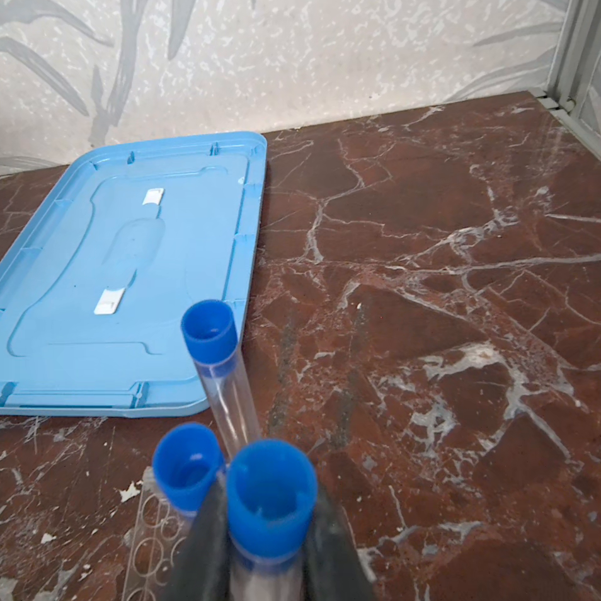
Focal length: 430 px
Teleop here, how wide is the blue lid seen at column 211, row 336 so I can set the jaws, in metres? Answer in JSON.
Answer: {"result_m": 0.016}
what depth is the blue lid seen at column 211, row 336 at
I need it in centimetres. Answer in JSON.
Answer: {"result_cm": 12.6}
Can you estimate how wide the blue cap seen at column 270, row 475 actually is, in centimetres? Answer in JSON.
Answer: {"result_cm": 1.5}
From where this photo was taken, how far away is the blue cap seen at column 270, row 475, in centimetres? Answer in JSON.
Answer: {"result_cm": 7.9}
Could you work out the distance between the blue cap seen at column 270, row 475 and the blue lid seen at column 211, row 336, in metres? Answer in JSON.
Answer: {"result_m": 0.052}
